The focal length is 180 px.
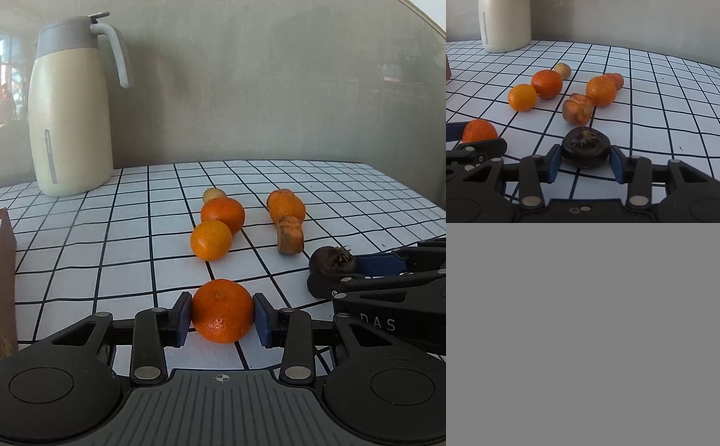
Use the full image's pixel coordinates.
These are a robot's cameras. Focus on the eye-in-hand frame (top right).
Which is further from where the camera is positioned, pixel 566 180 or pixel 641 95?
pixel 641 95

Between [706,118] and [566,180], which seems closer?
[566,180]

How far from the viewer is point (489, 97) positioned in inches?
9.66

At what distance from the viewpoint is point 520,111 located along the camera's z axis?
22.2 centimetres

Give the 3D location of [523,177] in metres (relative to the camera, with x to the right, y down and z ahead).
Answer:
(-0.026, 0.029, 0.073)

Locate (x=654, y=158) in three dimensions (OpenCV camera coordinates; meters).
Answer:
(0.072, 0.048, 0.170)

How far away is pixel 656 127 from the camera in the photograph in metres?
0.21

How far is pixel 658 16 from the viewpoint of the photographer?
38.5 centimetres

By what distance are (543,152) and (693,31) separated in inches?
18.11

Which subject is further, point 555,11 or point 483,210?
point 555,11

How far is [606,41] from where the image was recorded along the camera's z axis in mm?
457

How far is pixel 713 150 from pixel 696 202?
0.17m

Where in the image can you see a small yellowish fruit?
(563, 70)

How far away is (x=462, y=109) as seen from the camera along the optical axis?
0.22 meters

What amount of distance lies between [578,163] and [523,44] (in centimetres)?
36.3

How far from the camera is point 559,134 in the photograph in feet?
0.64

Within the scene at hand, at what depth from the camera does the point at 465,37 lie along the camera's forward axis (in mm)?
533

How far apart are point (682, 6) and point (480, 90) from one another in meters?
0.48
